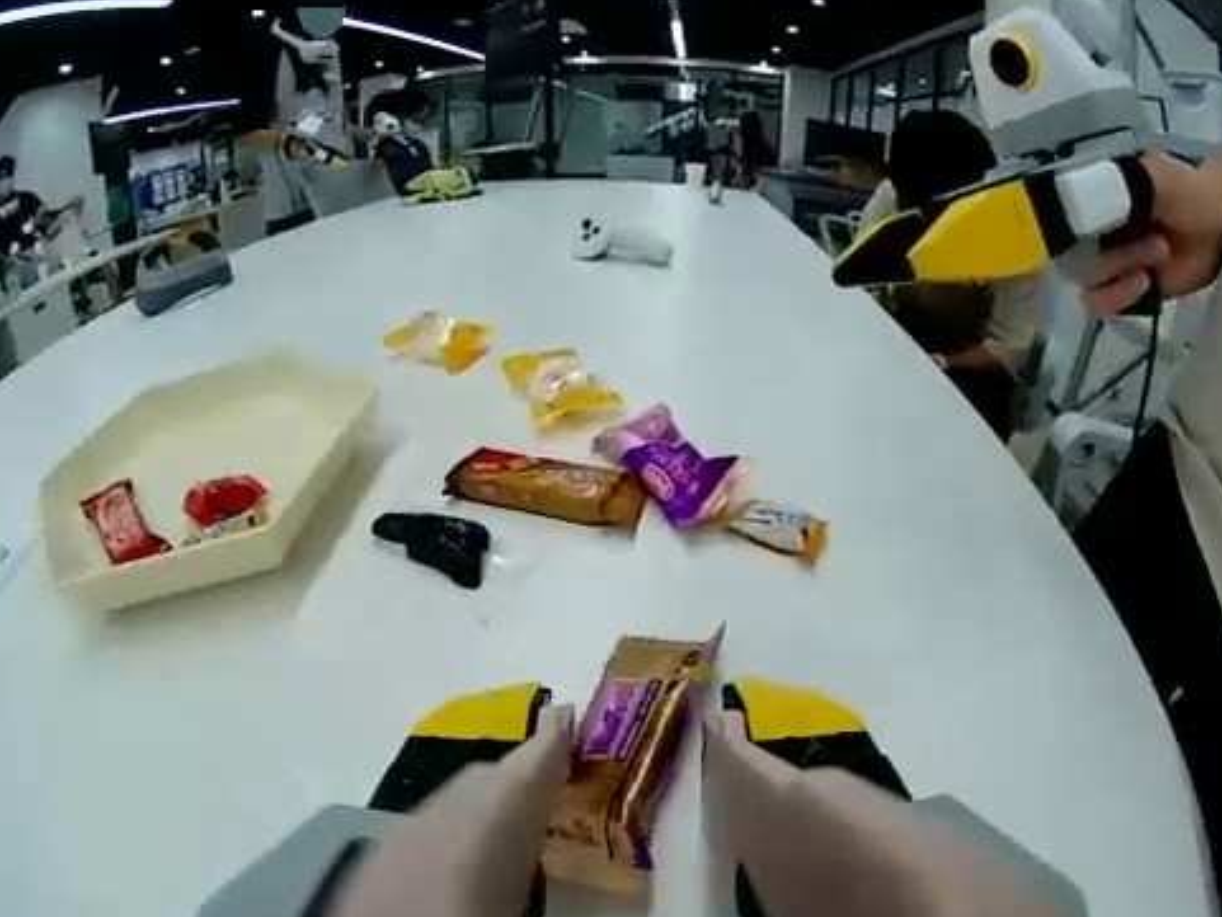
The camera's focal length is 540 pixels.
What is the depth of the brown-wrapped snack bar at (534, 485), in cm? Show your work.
Actual size ≈ 8.6 cm
Endpoints: (449, 472), (643, 503)
Size in pixels = sqrt((643 - 449)^2 + (503 - 472)^2) = 196 px
Depth = focal length * actual size / size in pixels = 540 * 8.6 / 196 = 23.7 cm
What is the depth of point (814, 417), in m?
0.310
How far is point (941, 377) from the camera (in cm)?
37.8
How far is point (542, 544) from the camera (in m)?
0.211
